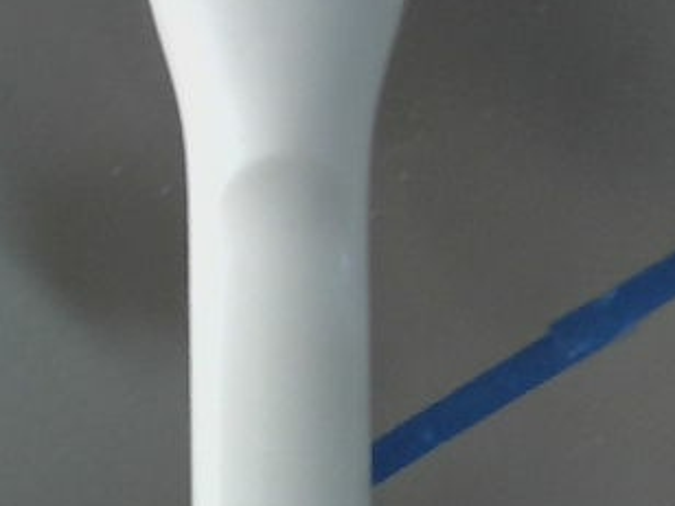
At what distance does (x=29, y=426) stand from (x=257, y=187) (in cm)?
11.0

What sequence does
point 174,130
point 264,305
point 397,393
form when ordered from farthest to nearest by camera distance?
point 397,393, point 174,130, point 264,305

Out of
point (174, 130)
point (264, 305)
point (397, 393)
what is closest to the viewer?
point (264, 305)

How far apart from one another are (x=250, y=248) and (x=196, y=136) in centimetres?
1.8

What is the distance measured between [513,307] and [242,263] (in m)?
0.112

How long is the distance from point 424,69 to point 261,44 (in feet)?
0.294

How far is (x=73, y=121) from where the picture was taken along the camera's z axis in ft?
0.646

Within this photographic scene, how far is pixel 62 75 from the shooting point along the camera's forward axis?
0.637 ft

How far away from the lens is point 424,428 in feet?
0.754

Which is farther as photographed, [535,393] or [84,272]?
[535,393]

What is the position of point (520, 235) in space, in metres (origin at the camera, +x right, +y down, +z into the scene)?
(0.039, -0.004, 0.224)

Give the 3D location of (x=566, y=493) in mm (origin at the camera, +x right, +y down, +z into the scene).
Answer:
(52, 55, 242)

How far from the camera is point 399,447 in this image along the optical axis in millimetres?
230

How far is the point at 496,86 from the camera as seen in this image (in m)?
0.215

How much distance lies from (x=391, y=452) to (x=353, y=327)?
0.105m

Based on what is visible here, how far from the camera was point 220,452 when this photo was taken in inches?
5.08

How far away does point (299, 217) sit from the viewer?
0.127m

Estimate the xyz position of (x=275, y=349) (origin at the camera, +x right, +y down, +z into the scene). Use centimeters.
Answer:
(-0.8, 1.2, 12.7)

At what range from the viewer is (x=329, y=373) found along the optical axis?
5.08 inches

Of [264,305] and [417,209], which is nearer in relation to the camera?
[264,305]

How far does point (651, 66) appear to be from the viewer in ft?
0.726

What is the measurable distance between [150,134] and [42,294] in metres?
0.040

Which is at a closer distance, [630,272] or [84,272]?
[84,272]
